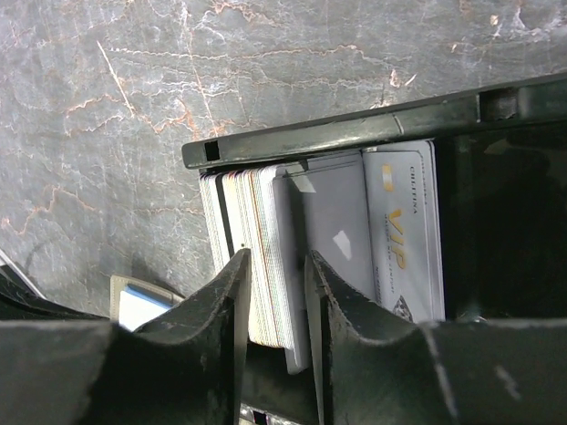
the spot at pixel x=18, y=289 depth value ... 11.7 inches
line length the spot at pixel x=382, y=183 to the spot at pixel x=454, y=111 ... 2.4 inches
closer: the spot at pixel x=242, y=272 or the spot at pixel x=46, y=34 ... The spot at pixel x=242, y=272
